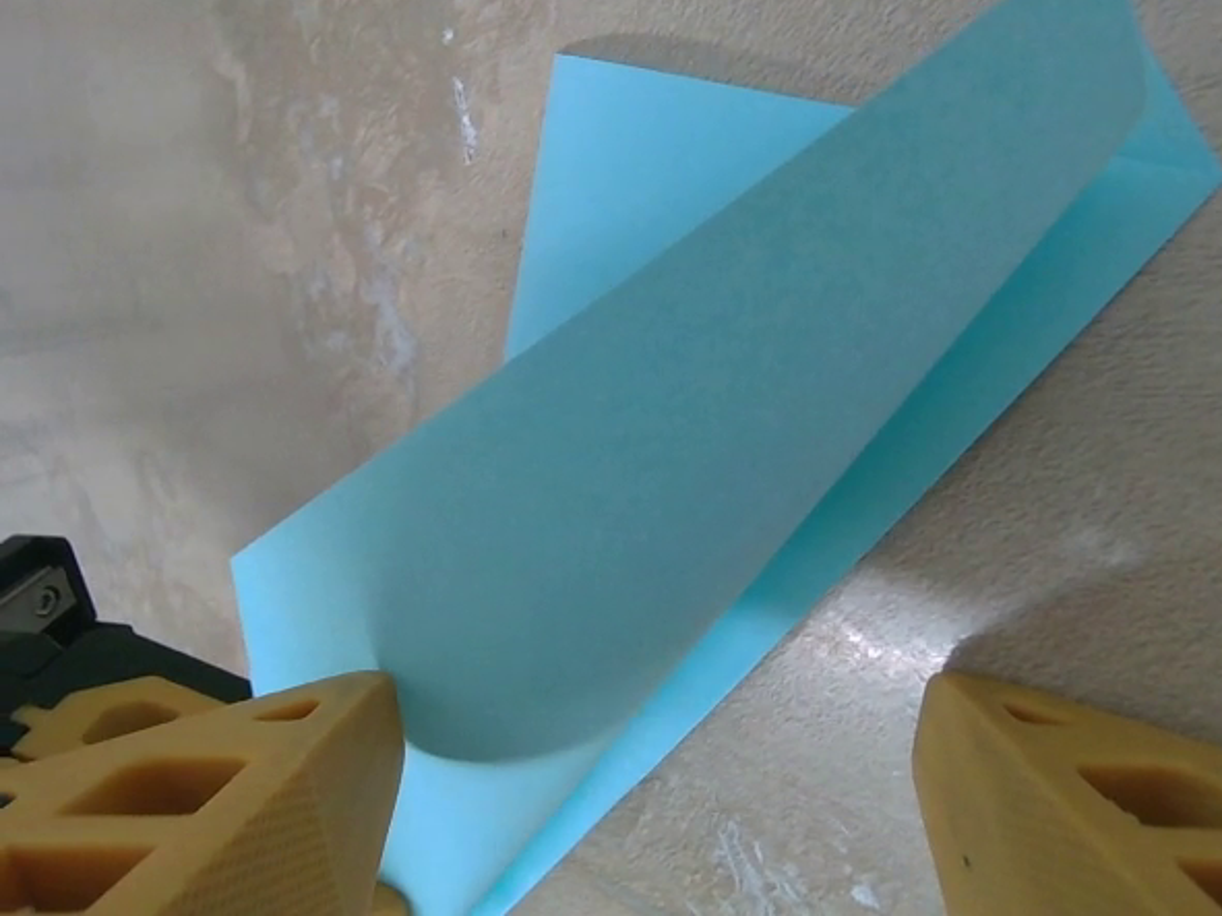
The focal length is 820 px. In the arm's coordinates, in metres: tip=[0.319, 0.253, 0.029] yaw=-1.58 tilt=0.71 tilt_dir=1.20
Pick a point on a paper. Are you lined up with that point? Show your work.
Paper: pixel (530, 559)
Where the gripper would land if lowered vertically: (742, 651)
Offset right in the image ≈ -0.006 m
Offset up in the image ≈ 0.021 m
Image right, in the arm's axes = (cos(yaw), sin(yaw)) = (cos(-1.58), sin(-1.58)) = (-0.009, -1.000)
Image up, in the arm's axes = (-sin(yaw), cos(yaw)) = (1.000, -0.009)
Move = offset right × image right + offset up × image up = -0.006 × (-0.009, -1.000) + 0.021 × (1.000, -0.009) = (0.021, 0.006) m
New position = tip + move = (0.319, 0.253) + (0.021, 0.006) = (0.340, 0.259) m
Distance to move = √(0.021² + 0.006²) = 0.022 m
Lined up (within 0.02 m)? 0.022 ≥ 0.02, so no
